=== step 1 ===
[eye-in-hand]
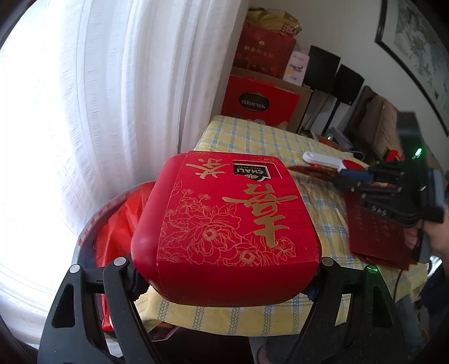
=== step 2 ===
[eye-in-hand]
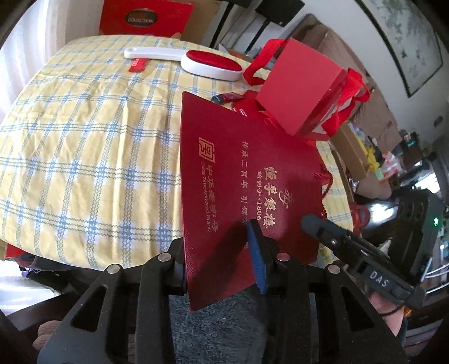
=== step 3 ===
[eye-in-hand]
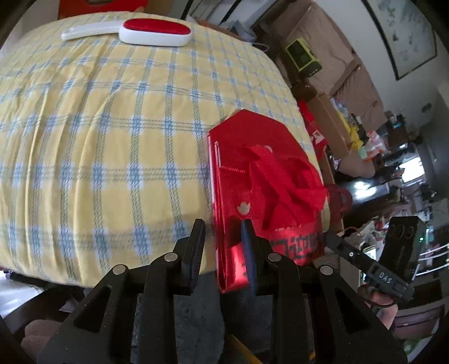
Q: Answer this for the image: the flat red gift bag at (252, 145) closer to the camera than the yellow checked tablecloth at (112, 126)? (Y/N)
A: N.
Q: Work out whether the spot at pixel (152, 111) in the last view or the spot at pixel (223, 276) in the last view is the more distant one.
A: The farther one is the spot at pixel (152, 111) in the last view.
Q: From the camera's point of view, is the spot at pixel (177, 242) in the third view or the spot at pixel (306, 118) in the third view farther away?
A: The spot at pixel (306, 118) in the third view.
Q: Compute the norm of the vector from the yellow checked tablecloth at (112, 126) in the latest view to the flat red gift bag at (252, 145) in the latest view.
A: I'd say 13.0 cm.
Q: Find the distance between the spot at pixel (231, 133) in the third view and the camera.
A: About 16.7 cm from the camera.
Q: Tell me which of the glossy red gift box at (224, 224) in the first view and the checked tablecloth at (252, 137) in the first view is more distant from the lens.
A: The farther one is the checked tablecloth.
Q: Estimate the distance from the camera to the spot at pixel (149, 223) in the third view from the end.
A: Somewhere near 6.6 cm.
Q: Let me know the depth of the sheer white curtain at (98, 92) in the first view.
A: About 18.6 cm from the camera.
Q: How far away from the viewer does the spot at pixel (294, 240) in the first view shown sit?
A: 6.4 cm from the camera.
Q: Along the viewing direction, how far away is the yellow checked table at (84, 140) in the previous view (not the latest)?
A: 12.4 cm from the camera.
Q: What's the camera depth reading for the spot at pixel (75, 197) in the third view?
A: 8.8 cm or so.
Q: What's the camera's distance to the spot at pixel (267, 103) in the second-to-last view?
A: The camera is 23.8 cm from the spot at pixel (267, 103) in the second-to-last view.
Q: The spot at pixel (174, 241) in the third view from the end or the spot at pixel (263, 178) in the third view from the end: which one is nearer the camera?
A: It's the spot at pixel (174, 241) in the third view from the end.
